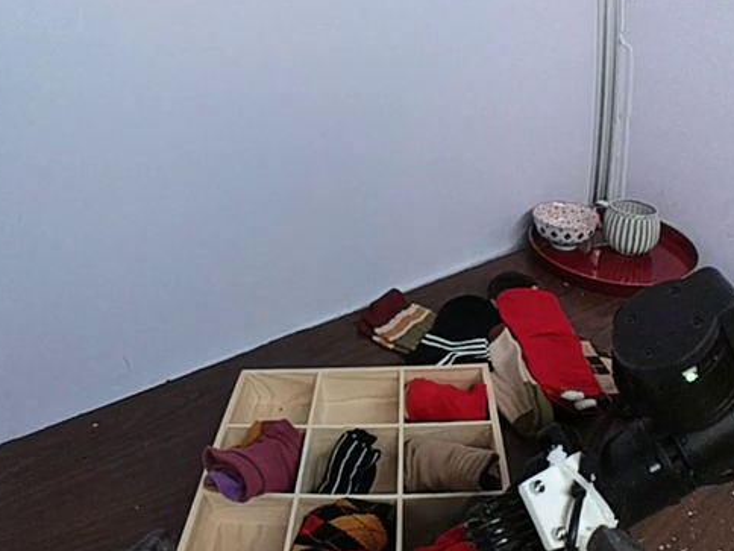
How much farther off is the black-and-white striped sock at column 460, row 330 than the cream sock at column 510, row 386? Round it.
approximately 4in
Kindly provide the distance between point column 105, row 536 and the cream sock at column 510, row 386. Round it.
approximately 18in
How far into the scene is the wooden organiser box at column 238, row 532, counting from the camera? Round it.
approximately 16in
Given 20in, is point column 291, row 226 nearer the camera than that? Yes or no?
no
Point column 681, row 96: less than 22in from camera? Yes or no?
no
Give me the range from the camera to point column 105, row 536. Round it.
approximately 16in
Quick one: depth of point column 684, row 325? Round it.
approximately 8in
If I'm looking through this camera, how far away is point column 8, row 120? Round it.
approximately 17in
